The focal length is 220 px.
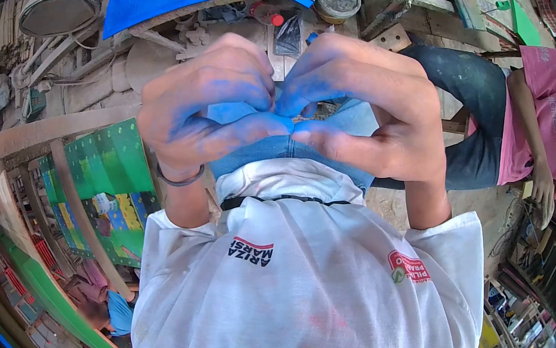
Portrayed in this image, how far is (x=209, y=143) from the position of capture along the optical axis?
11.8 centimetres

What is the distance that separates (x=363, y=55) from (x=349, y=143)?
0.147 ft

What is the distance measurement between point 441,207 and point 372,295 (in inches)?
5.31

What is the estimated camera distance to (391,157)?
105 millimetres

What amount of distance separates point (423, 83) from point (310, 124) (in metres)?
0.061

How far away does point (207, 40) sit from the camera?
0.594 meters

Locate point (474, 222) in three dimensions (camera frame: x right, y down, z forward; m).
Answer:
(0.268, 0.067, 0.199)

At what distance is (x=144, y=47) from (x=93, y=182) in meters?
0.726

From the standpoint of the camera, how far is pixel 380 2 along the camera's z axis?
1.631 ft

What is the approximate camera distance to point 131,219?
1.414 feet

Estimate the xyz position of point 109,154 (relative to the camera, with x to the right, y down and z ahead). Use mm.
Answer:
(-381, -42, 380)

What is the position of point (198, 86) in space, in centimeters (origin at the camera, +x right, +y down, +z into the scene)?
(-3.1, -3.5, 7.7)

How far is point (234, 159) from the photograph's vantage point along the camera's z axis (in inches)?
18.46

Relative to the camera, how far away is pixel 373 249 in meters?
0.228

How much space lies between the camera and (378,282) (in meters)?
0.177

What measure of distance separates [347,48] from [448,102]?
48.21 inches

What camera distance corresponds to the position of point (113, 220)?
438 millimetres
